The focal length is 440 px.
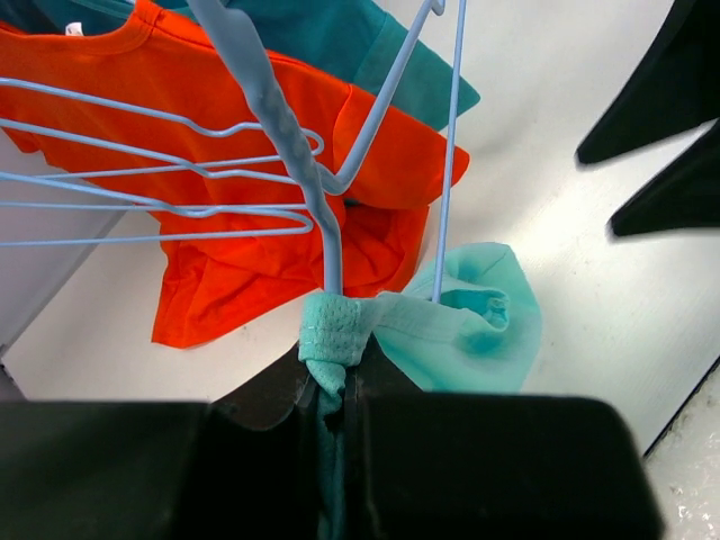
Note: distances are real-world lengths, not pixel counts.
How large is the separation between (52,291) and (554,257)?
0.715 metres

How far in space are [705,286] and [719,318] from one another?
34mm

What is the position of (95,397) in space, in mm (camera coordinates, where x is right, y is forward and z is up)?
(-359, 600, -166)

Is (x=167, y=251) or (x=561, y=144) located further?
(x=167, y=251)

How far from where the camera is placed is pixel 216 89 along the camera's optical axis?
320 millimetres

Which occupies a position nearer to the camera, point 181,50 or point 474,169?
point 181,50

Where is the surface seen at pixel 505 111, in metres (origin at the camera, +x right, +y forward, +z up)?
(0.188, 0.546, 0.206)

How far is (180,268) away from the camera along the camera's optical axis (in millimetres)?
602

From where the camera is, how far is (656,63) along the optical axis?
0.717 feet

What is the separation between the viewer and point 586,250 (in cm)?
47.5

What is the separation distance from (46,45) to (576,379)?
1.794 ft

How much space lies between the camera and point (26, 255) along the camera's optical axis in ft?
2.045

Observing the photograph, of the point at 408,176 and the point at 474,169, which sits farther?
the point at 474,169

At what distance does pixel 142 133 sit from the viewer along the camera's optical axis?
41.6 centimetres

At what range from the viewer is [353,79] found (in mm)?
397

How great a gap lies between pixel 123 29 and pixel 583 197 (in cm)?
46.4

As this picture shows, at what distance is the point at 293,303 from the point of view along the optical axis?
556 mm
